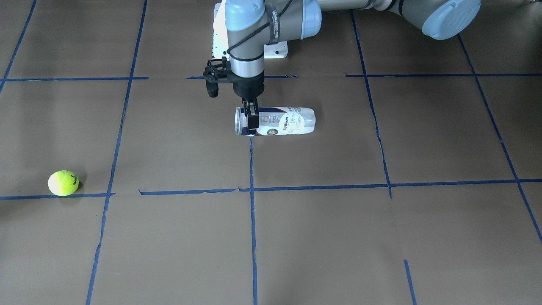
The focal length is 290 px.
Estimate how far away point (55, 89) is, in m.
0.939
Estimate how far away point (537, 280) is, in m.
0.762
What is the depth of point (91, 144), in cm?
87.0
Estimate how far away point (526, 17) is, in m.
1.188
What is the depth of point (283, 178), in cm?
85.1
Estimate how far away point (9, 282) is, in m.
0.714
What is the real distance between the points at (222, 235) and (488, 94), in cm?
100.4
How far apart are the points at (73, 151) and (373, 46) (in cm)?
105.5
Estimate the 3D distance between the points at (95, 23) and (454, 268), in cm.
139.7
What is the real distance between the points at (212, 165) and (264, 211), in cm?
20.3
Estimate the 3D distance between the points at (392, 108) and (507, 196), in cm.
41.7
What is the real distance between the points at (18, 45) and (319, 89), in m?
1.043
